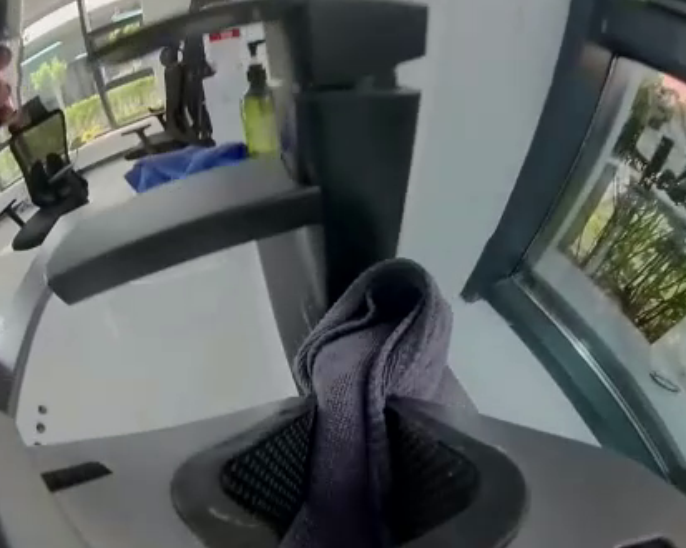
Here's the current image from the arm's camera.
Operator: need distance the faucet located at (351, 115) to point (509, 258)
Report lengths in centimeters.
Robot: Best guess: 57.8 centimeters.
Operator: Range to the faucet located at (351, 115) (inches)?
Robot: I'd say 2.7 inches.
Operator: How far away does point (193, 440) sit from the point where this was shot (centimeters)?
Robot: 5.8 centimeters or so.
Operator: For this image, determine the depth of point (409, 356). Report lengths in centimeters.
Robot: The camera is 9.8 centimeters from point (409, 356).
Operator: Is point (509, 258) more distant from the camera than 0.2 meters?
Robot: yes
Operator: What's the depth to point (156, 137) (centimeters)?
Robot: Approximately 162.9 centimeters.
